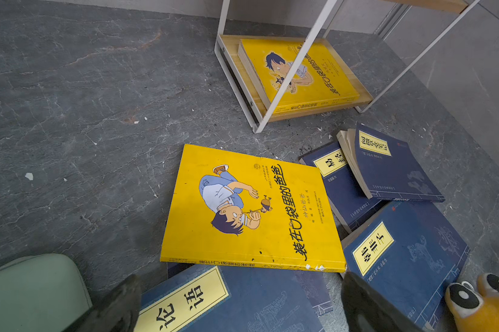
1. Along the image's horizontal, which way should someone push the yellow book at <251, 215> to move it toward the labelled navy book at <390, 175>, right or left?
right
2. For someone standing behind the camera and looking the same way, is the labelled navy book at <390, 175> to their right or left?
right
